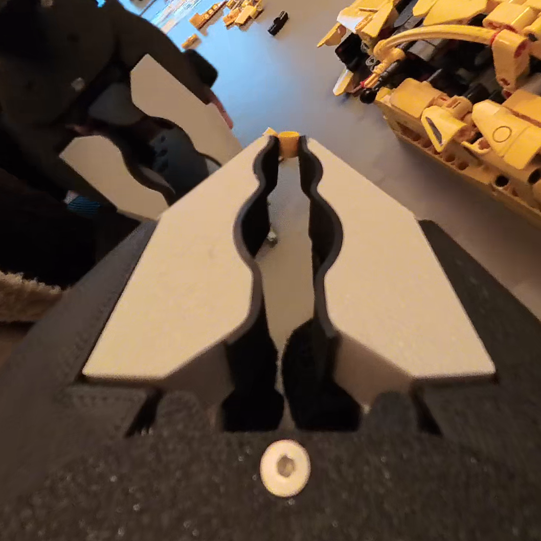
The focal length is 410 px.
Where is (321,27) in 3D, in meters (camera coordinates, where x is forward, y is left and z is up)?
(0.306, -0.043, 0.203)

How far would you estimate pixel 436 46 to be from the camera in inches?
6.47

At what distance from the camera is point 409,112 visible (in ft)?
0.541

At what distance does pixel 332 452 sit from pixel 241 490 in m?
0.012

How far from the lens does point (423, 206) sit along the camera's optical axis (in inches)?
7.43

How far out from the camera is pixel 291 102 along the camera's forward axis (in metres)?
0.290

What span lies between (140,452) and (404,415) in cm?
3.5

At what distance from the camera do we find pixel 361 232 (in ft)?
0.298

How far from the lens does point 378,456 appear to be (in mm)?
56

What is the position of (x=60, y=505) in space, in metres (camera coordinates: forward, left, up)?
(0.055, 0.023, -0.025)

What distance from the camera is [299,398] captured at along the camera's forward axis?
7.69 inches

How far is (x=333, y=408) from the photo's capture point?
0.602 feet

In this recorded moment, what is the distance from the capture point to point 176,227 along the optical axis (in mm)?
94

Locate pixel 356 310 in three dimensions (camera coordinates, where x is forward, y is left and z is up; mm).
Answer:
(76, -16, -6)
